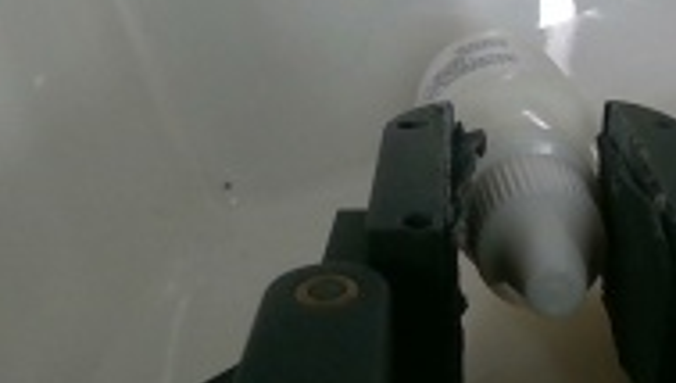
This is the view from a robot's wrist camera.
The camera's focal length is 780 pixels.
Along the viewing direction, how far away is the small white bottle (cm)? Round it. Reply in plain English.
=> Close to 9 centimetres.
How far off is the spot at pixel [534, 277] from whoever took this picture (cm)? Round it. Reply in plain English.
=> The spot at pixel [534, 277] sits about 9 centimetres away.
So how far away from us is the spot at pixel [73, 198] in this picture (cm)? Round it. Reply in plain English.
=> That's 19 centimetres.
